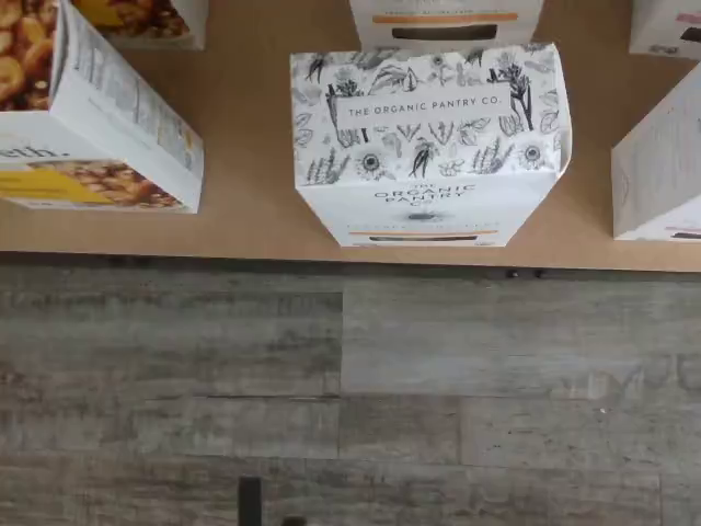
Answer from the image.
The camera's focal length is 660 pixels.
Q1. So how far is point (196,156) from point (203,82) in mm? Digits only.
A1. 65

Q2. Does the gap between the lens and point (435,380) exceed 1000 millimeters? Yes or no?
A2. no

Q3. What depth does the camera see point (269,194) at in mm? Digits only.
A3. 491

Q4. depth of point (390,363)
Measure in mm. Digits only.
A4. 540

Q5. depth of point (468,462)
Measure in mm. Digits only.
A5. 523

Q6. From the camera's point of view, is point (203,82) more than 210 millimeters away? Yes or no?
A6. yes

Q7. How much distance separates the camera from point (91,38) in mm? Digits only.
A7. 325

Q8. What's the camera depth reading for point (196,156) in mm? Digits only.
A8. 479

